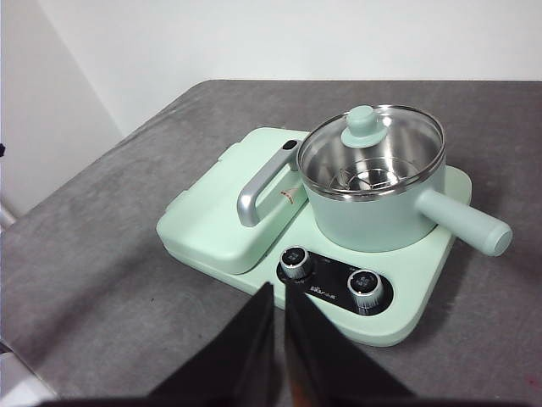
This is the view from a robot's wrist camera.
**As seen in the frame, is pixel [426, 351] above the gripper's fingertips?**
No.

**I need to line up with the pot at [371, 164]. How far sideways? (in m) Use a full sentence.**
Lining my fingers up with the pot at [371, 164] takes a sideways move of 0.108 m to the right.

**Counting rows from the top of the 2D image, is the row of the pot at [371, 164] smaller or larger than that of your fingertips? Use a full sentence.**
The row number is smaller for the pot at [371, 164].

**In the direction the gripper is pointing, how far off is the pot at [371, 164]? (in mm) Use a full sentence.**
Measured along the approach axis, the fingertips are short of the pot at [371, 164] by 322 mm.

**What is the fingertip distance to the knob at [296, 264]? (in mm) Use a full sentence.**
Measured at the fingertips, my distance to the knob at [296, 264] is 294 mm.

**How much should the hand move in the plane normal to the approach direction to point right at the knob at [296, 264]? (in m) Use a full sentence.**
To line the gripper up with the knob at [296, 264] in its own frame, it should move 0.020 m to the right and 0.141 m down.

